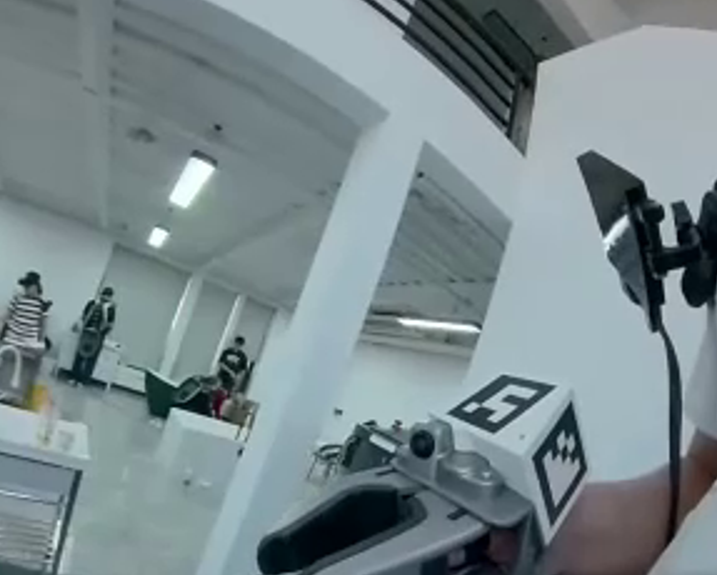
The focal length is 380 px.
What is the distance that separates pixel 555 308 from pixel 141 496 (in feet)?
10.48

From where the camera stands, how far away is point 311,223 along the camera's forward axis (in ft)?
12.83

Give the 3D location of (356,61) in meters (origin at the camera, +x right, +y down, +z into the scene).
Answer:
(0.031, -1.058, 1.778)

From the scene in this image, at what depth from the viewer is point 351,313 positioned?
1666mm

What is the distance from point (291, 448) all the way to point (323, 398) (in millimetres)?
257

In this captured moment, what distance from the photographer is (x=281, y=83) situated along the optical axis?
7.232ft

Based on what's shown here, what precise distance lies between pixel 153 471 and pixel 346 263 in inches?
118.07

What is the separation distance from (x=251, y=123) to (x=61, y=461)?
244.3cm

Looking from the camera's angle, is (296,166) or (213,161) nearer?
(213,161)

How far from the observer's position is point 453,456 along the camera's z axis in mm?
222

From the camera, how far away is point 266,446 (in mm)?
1446

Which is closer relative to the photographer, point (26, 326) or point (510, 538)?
point (510, 538)

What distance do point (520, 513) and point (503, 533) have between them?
1.6 cm

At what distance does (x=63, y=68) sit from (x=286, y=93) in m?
1.64

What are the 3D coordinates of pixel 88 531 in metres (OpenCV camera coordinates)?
(-1.636, 1.467, 1.597)

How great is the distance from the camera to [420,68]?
6.612 ft

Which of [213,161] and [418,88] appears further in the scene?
[213,161]

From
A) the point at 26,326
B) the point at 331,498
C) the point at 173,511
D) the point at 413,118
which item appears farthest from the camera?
the point at 26,326

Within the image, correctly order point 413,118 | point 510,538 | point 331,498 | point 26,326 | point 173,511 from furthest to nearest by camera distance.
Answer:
1. point 26,326
2. point 173,511
3. point 413,118
4. point 331,498
5. point 510,538

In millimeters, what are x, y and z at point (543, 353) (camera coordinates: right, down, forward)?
(924, 287, 1880)

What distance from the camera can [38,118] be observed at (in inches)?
109.56

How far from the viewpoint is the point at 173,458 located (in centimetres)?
310.6

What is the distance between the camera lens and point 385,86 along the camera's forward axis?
1.87 meters
